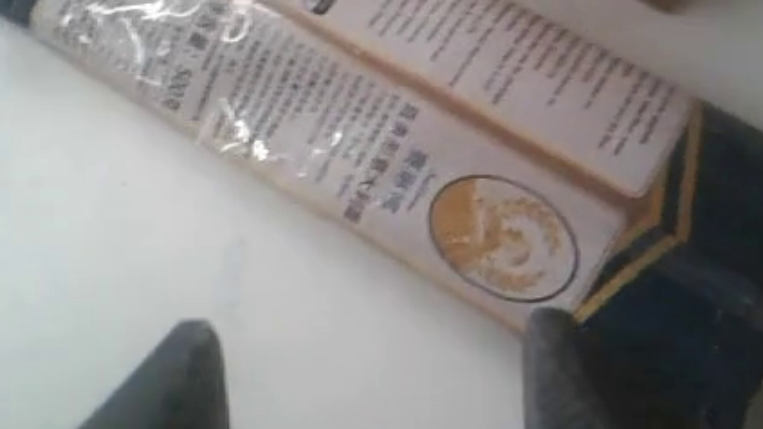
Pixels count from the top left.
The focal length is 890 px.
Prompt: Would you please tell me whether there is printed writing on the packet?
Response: Yes, there is printed writing on the packet.

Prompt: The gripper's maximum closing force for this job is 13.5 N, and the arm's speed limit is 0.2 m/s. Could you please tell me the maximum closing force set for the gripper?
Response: The gripper's maximum closing force is set to 13.5 N.

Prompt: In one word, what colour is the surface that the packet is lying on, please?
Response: White

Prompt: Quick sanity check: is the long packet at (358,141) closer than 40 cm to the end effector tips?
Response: Yes

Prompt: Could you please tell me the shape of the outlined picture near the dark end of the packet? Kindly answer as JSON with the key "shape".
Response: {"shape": "oval"}

